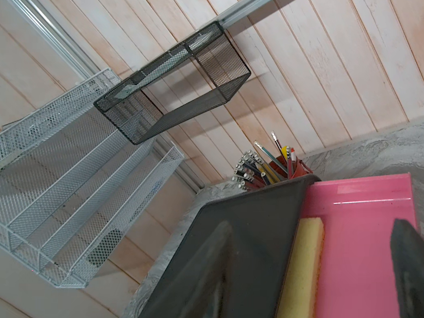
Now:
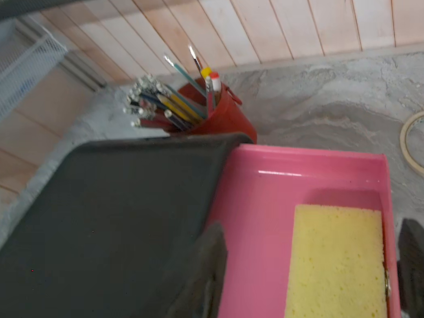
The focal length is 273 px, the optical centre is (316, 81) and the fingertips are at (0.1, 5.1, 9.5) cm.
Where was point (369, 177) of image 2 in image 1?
[401, 196]
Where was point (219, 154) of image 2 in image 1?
[300, 187]
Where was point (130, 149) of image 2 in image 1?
[241, 198]
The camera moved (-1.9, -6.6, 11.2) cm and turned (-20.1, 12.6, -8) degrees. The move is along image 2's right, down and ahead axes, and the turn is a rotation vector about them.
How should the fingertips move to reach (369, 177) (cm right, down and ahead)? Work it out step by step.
Same point in image 1: (401, 196)
Lens distortion: small
With the camera's turn undone = (401, 196) rotated by (20.1, -12.6, 8) degrees = (325, 97)
Parallax in y = 97 - 177 = -80 px
Pixels from centre = 97 - 81 = 16 px
Depth = (focal length * move down - pixels from centre * move ahead) / parallax = (273 * (-6.6) - 16 * 11.2) / (-80) = (-1801.8 - 179.2) / (-80) = -1981 / (-80) = 24.8 cm
Right of the camera ~ 4.8 cm
Down from the camera ~ 8.2 cm
Offset = (right, down, depth) - fingertips = (4.8, 8.2, 24.8) - (0.1, 5.1, 9.5) = (4.7, 3.1, 15.3) cm
Between the fingers? no
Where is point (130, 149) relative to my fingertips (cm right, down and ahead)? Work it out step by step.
Same point in image 1: (241, 198)
Lens distortion: small, but non-square pixels can throw off triangulation
Estimated depth ~ 26.5 cm
Right of the camera ~ -18.0 cm
Down from the camera ~ 6.2 cm
Offset = (right, down, depth) - fingertips = (-18.0, 6.2, 26.5) - (0.1, 5.1, 9.5) = (-18.1, 1.1, 17.0) cm
Between the fingers? no
